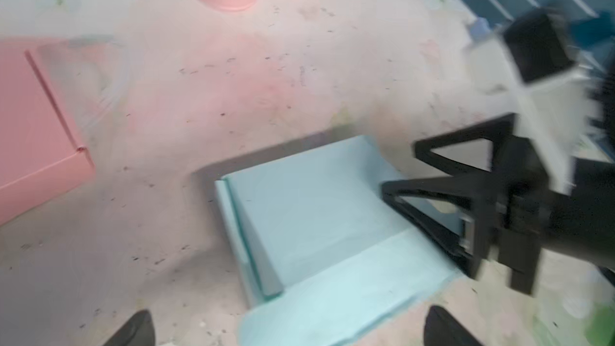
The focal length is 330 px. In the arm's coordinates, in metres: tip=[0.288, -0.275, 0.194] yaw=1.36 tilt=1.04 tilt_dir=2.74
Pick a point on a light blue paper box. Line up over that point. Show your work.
Light blue paper box: pixel (312, 219)
Going straight down, the gripper lands at: (206, 338)
Error right in the picture ≈ 0.059 m
Error up in the picture ≈ 0.068 m
Picture right, in the arm's axes = (cos(yaw), sin(yaw)) = (cos(1.36), sin(1.36)) = (0.209, 0.978)
Picture up, in the arm's axes = (-sin(yaw), cos(yaw)) = (-0.978, 0.209)
Move = error right × picture right + error up × picture up = 0.059 × (0.209, 0.978) + 0.068 × (-0.978, 0.209) = (-0.054, 0.072) m
Goal = tip + move = (0.288, -0.275) + (-0.054, 0.072) = (0.234, -0.203) m
Distance to move = √((-0.054)² + 0.072²) = 0.090 m
Lined up already (within 0.02 m)? 0.090 ≥ 0.02, so no
